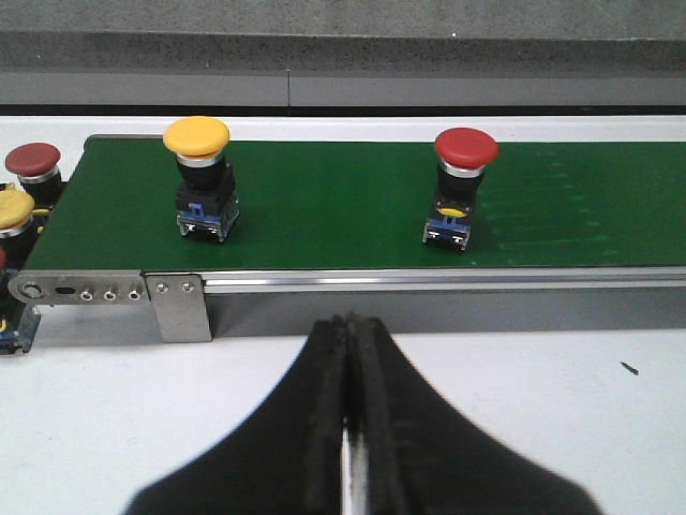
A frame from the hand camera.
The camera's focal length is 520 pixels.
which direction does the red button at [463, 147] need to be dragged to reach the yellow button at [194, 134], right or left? left
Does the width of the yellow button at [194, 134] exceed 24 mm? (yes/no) yes
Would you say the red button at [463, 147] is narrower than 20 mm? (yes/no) no
